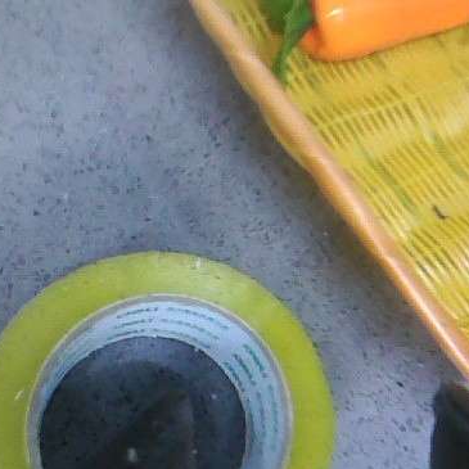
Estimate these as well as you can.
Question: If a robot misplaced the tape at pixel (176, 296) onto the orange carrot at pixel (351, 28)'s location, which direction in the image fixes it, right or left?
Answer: left

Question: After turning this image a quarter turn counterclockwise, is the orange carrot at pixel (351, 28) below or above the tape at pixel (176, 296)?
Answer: above

